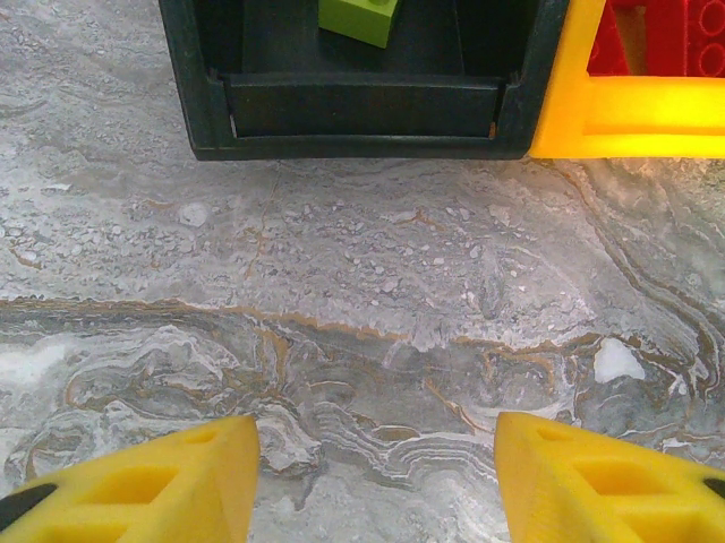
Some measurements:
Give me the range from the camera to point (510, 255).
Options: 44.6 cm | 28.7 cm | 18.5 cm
18.5 cm
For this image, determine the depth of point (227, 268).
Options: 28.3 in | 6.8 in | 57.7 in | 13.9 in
6.8 in
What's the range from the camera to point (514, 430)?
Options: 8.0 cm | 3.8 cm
8.0 cm
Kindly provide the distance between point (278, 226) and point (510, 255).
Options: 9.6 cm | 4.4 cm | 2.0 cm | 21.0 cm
9.6 cm
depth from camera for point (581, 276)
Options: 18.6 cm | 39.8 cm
18.6 cm
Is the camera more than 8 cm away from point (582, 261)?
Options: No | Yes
Yes
